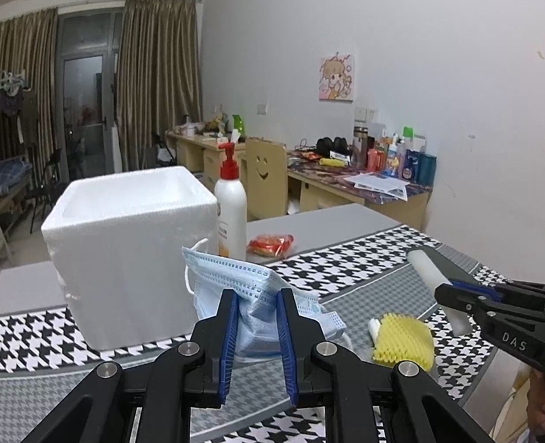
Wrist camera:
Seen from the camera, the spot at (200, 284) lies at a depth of 14 cm.
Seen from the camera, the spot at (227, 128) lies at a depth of 285 cm.
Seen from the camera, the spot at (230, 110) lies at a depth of 283 cm.
